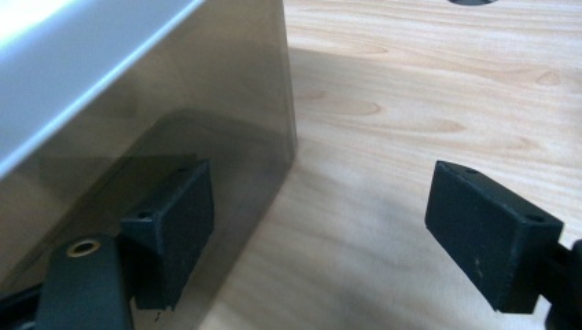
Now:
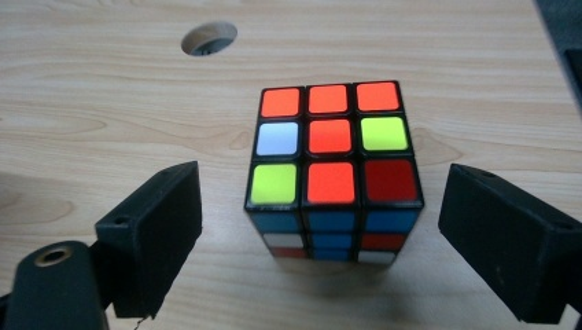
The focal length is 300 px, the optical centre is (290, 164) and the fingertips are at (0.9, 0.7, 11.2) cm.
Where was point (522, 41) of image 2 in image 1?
out of view
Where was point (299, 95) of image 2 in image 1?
out of view
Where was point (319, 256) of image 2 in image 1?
out of view
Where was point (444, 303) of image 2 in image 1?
out of view
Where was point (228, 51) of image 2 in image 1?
[501, 3]
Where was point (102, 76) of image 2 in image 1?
[365, 13]
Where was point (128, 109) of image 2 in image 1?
[405, 41]
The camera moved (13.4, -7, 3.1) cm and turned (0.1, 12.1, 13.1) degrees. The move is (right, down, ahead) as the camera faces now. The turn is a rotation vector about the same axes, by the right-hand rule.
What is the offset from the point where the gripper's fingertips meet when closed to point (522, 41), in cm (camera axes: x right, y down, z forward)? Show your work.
Same point in image 1: out of view, so can't triangulate
Estimated depth ≈ 19.8 cm
Right of the camera ≈ 15.5 cm
Down from the camera ≈ -8.2 cm
From the fingertips = (right, down, depth) - fingertips = (15.5, -8.2, 19.8) - (0.9, 0.7, 11.2) = (14.6, -8.9, 8.6) cm
Between the fingers? no
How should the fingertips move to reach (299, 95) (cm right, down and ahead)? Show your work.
Same point in image 1: out of view, so can't triangulate
Estimated depth ≈ 12.2 cm
Right of the camera = (x - centre x) * depth / focal length = (299 - 290) * 12.2 / 300 = 0.4 cm
Down from the camera = (y - centre y) * depth / focal length = (95 - 164) * 12.2 / 300 = -2.8 cm
From the fingertips = (right, down, depth) - fingertips = (0.4, -2.8, 12.2) - (0.9, 0.7, 11.2) = (-0.5, -3.5, 1.0) cm
Between the fingers? no
